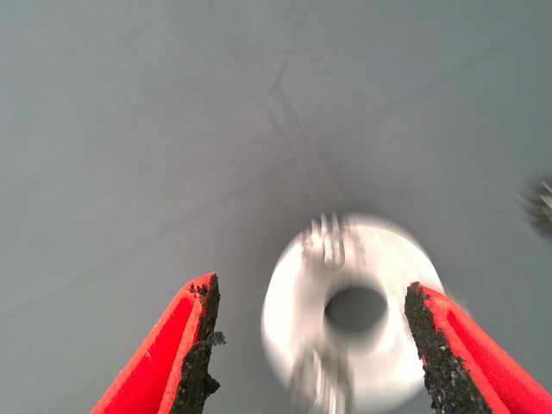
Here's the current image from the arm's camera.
3D distance between the spot at (342, 210) and the spot at (19, 366) (cm) = 26.5
camera range to the spot at (148, 150) (cm) = 25.1
viewer distance to the spot at (342, 210) (cm) = 26.4
dist the spot at (338, 389) to the spot at (50, 334) (cm) = 21.0
